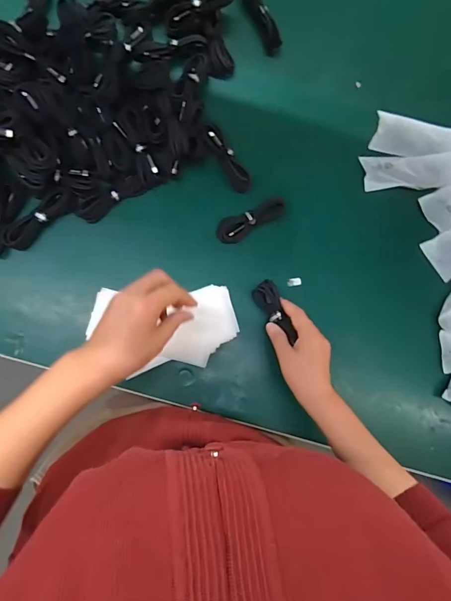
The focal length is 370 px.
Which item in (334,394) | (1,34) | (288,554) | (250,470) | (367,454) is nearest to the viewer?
(288,554)

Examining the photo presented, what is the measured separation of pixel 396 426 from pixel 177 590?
18.21 inches

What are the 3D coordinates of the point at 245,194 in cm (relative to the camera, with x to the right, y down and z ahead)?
(2.9, -15.7, 54.7)

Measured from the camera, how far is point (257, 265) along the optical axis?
0.549 metres

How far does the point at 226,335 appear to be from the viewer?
524 mm

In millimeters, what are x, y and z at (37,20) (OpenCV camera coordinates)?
(-276, -410, 538)

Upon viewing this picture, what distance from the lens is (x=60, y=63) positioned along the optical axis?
538 millimetres

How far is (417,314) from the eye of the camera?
0.554 meters

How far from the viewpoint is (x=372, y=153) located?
573mm

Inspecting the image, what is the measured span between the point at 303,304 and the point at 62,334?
350 millimetres

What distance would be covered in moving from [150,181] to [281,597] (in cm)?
50.2

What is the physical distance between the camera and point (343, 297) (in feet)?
1.809

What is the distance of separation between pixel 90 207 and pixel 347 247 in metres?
0.383

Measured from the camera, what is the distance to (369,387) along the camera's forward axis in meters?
0.541

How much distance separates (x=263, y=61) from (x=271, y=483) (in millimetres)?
619

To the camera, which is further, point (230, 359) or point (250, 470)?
point (230, 359)

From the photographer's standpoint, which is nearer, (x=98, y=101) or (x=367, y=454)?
(x=367, y=454)

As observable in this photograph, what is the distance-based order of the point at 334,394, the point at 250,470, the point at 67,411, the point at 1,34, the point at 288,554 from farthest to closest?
1. the point at 1,34
2. the point at 334,394
3. the point at 67,411
4. the point at 250,470
5. the point at 288,554

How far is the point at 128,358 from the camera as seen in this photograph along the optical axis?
0.347 metres

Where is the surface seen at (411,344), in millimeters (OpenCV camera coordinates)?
(279, 66, 552)

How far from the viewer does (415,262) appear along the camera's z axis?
22.14 inches

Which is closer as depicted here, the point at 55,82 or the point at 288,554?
the point at 288,554

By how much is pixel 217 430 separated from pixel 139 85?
48.4cm
